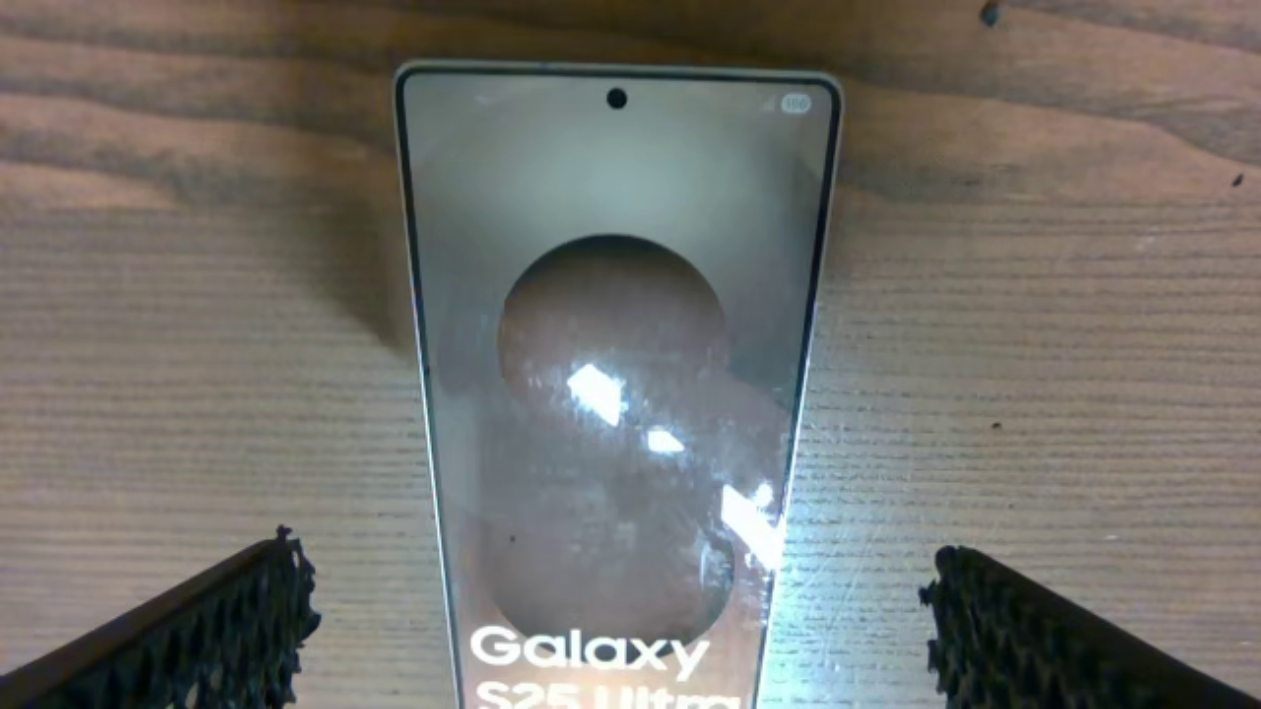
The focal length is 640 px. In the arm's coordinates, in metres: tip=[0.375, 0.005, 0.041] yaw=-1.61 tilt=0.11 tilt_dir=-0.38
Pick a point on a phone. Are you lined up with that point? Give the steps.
Phone: pixel (615, 375)
Where the gripper would land: (624, 448)
Gap right in the picture ≈ -0.002 m
Gap up in the picture ≈ 0.016 m
Picture right, in the arm's axes = (cos(yaw), sin(yaw)) = (cos(-1.61), sin(-1.61)) = (-0.039, -0.999)
Picture up, in the arm's axes = (-sin(yaw), cos(yaw)) = (0.999, -0.039)
Move = gap right × picture right + gap up × picture up = -0.002 × (-0.039, -0.999) + 0.016 × (0.999, -0.039) = (0.016, 0.001) m
Target = tip + move = (0.375, 0.005) + (0.016, 0.001) = (0.391, 0.006) m
Length of the move = √(0.016² + 0.001²) = 0.016 m
Lined up (within 0.02 m)? 0.016 < 0.02, so yes
